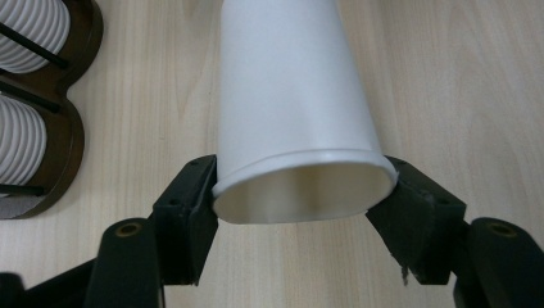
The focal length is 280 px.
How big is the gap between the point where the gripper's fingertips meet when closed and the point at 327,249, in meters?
0.080

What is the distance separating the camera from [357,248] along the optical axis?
0.167m

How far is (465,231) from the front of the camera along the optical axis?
2.64 inches

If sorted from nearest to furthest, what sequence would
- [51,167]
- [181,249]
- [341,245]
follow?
[181,249], [341,245], [51,167]

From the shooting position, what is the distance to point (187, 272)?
71 millimetres

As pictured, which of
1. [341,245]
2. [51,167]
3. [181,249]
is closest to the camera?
[181,249]

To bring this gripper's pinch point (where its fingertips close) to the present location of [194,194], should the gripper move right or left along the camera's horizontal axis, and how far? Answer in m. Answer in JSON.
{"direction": "left", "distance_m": 0.030}

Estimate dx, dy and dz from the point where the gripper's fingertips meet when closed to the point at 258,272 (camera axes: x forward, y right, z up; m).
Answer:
(0.060, -0.018, -0.067)

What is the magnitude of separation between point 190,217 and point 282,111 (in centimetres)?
3.4

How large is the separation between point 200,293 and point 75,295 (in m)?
0.130

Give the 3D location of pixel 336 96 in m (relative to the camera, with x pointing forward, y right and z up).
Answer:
(0.071, 0.017, 0.015)

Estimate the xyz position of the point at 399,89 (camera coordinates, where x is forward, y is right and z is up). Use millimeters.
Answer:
(184, 84, 43)

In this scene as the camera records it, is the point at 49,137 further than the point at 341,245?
Yes

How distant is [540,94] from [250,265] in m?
0.206

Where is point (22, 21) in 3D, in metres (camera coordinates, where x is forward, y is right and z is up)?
(0.198, -0.178, 0.095)

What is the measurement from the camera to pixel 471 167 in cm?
16.5

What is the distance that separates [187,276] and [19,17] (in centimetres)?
23.8

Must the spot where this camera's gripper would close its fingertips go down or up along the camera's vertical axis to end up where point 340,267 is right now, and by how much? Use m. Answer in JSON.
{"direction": "down", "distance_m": 0.060}

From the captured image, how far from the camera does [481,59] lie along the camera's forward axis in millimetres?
178

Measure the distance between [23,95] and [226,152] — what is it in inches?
7.94

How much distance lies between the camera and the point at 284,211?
99 millimetres

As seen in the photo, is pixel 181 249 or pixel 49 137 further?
pixel 49 137

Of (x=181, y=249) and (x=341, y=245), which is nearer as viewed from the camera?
(x=181, y=249)

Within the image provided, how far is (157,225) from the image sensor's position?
6.7 centimetres

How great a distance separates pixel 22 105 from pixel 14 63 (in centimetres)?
3.7

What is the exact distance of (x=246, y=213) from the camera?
0.318 feet

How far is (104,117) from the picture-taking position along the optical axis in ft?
0.722
